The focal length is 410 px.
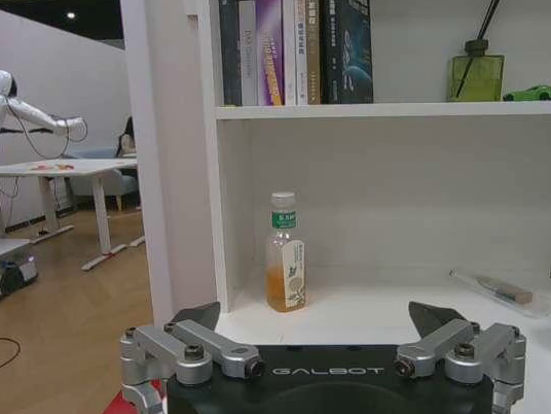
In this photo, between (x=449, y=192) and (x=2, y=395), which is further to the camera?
(x=2, y=395)

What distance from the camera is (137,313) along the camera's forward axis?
238.0 centimetres

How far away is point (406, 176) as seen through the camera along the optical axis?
0.84m

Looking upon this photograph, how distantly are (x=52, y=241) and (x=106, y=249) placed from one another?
0.93m

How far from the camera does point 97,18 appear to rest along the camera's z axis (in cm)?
385.7

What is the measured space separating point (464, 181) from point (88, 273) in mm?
2904

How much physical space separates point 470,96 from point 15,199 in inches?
182.60

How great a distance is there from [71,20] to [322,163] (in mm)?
3945

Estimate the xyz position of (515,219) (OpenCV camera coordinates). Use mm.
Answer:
(504, 27, 824)

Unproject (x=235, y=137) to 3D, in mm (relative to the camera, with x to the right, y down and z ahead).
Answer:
(-73, -128, 759)

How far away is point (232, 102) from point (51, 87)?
15.794 ft

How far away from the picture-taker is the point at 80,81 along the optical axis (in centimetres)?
511.7

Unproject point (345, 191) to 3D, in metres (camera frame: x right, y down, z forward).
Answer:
(0.152, -0.034, 0.867)

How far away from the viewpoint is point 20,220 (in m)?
4.31

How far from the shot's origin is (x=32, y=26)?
3.84 meters

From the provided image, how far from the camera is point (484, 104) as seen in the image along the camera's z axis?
1.660 ft

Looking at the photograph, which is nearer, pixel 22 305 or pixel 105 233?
pixel 22 305

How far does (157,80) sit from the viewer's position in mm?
885

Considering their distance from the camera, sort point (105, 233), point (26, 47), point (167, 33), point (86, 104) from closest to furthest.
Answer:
point (167, 33), point (105, 233), point (26, 47), point (86, 104)

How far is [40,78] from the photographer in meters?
4.54

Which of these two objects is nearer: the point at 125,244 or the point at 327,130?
the point at 327,130

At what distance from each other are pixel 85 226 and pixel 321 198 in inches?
162.12

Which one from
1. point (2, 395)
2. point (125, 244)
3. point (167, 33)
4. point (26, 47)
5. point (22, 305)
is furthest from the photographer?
point (26, 47)
